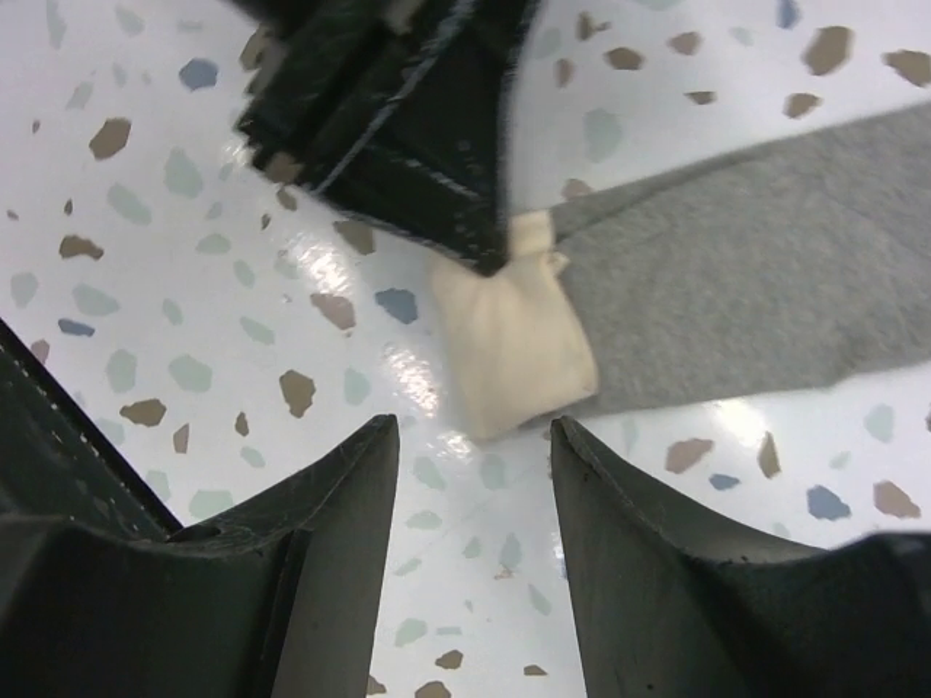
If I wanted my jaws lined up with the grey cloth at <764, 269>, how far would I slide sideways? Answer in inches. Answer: 4.4 inches to the right or so.
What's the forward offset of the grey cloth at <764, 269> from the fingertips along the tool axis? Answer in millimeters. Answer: 85 millimeters forward.
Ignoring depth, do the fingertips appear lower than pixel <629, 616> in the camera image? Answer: No.
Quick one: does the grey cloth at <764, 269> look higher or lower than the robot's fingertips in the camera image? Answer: In the camera image, the grey cloth at <764, 269> appears higher than the robot's fingertips.
